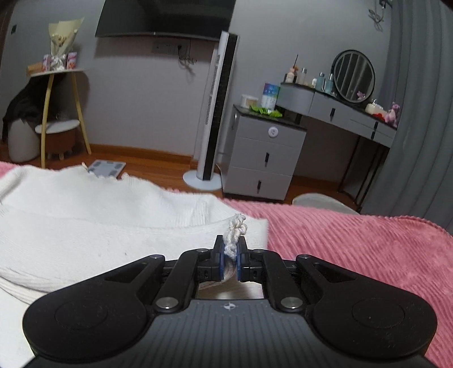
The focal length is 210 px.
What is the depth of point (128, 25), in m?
1.027
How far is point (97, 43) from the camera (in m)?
1.123
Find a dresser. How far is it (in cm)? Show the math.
Pixel: (260, 156)
Edges: (249, 196), (270, 117)
Size in the image = sqrt((270 - 249)**2 + (196 - 117)**2) = 82 px
True size ~ 49.9 cm
Distance from the camera = focal length * true size / size in the image = 210 * 49.9 / 82 = 127.8 cm
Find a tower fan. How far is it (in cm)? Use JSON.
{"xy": [203, 178], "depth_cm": 144.5}
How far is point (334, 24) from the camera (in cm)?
112.5
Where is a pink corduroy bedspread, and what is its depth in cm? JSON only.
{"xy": [367, 243], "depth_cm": 27.5}
